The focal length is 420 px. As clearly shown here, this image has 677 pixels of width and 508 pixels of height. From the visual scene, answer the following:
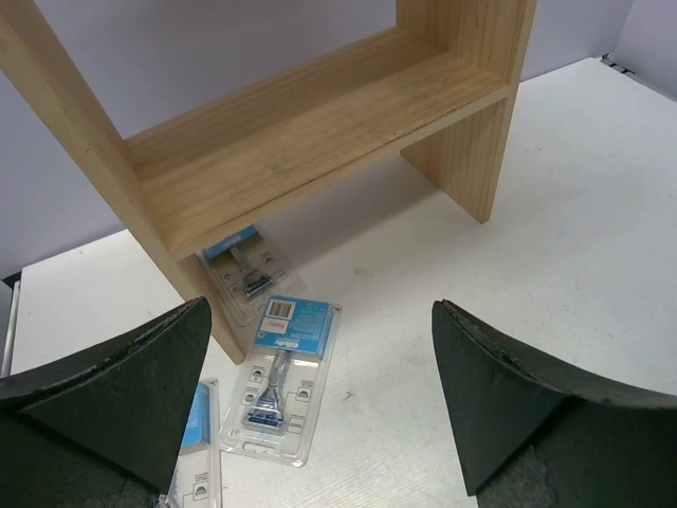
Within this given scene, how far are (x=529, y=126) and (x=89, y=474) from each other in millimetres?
781

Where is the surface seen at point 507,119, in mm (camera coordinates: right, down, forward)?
(189, -154, 457)

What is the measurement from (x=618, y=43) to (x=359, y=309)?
0.761m

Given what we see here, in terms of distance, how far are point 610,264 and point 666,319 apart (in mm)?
87

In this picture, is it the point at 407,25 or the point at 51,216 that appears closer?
the point at 407,25

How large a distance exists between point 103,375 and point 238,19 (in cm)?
56.0

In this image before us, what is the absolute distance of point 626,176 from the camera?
610 mm

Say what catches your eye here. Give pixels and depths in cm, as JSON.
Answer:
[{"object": "blister pack", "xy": [279, 376], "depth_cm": 48.5}]

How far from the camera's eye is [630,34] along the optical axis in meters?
0.774

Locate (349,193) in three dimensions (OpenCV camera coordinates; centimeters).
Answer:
(2.1, -10.5, 66.6)

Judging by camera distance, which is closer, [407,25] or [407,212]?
[407,25]

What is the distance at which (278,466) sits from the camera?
1.418 ft

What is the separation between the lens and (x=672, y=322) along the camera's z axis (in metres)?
0.467

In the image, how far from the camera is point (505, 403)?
86 mm

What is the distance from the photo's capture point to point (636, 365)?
444mm

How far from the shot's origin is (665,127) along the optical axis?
661mm

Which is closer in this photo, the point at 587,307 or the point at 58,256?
the point at 587,307

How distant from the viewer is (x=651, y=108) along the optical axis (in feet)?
2.278
